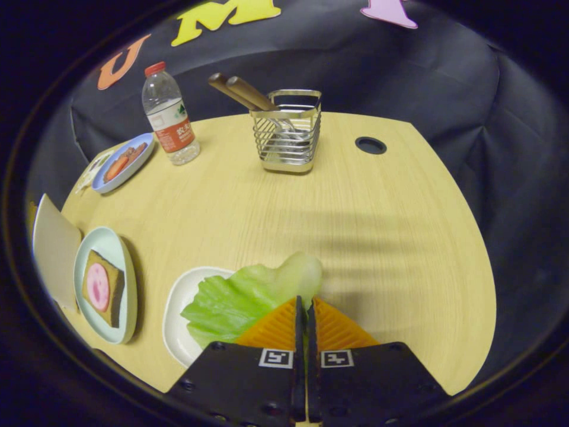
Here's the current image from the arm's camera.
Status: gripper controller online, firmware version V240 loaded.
Prompt: How far is the surface at 345,112 from where the picture was taken? Roughly is fine. Answer in a sentence.
Response: The surface at 345,112 has a depth from the camera of 49 cm.

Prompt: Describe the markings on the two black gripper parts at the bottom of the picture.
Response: Each black gripper part has a small square black-and-white marker on it.

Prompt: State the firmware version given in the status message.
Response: The firmware version is V240.

Prompt: Calculate the distance from the white tray at 179,308 to the wooden table at 376,237. Roughly is fine. Answer in a sentence.
Response: The Euclidean distance from the white tray at 179,308 to the wooden table at 376,237 measures 23 cm.

Prompt: Is the white tray at 179,308 farther from the camera than the surface at 400,223? Reply YES or NO.
Response: NO

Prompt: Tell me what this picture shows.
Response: A gripper with orange fingers is at a green lettuce leaf on a white plate, on a pale wooden table that also holds a plastic bottle, a metal wire basket with utensils and other plates of food.

